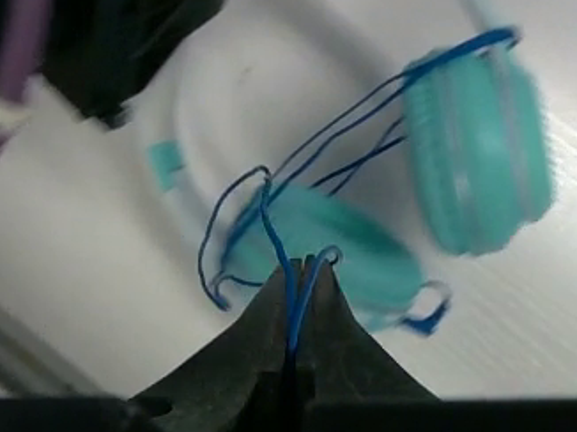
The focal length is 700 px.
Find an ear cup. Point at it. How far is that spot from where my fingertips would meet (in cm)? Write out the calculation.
Where the fingertips would meet: pixel (304, 274), depth ~ 14.9 cm
Ear cup: pixel (473, 115), depth ~ 26.9 cm
Ahead = object depth - fingertip depth = 26.9 - 14.9 = 12.0 cm
Right of the fingertips ~ 6.1 cm
Down from the fingertips ~ -4.5 cm
Straight-line distance = sqrt(ahead**2 + right**2 + down**2) = sqrt(12.0**2 + 6.1**2 + (-4.5)**2) = 14.2 cm
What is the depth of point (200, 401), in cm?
7.7
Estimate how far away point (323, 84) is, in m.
0.396
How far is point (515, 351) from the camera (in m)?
0.386
